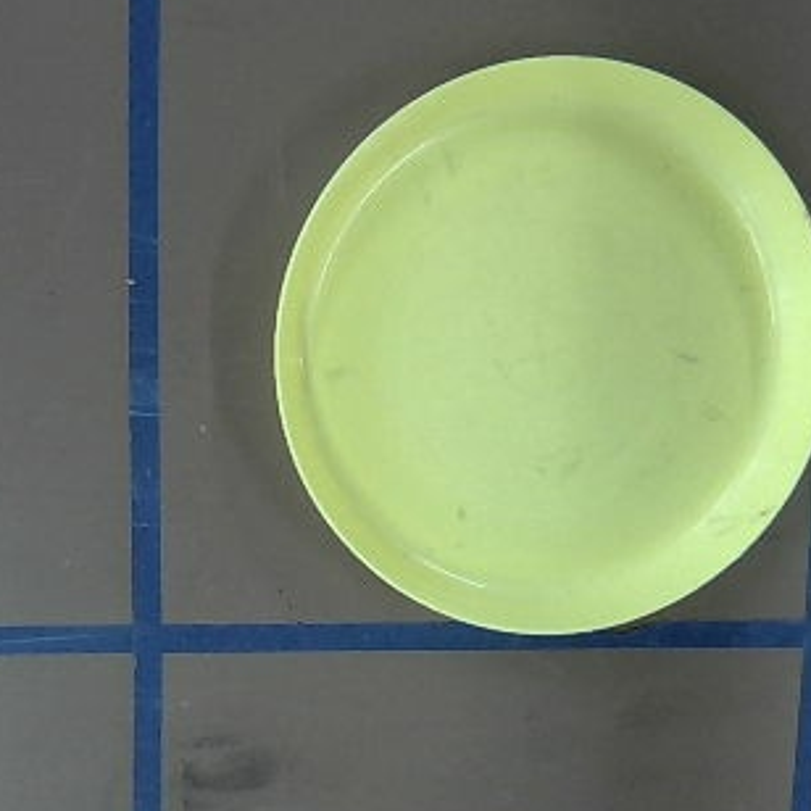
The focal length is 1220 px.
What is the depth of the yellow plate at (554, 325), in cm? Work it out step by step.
Actual size ≈ 18.6 cm
Opposite edges: (555, 59), (555, 633)
Apparent size = 633 - 59 = 574 px
Depth = focal length * actual size / apparent size = 1220 * 18.6 / 574 = 39.5 cm
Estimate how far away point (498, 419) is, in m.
0.413
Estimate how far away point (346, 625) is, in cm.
42.3
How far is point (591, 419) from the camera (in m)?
0.415
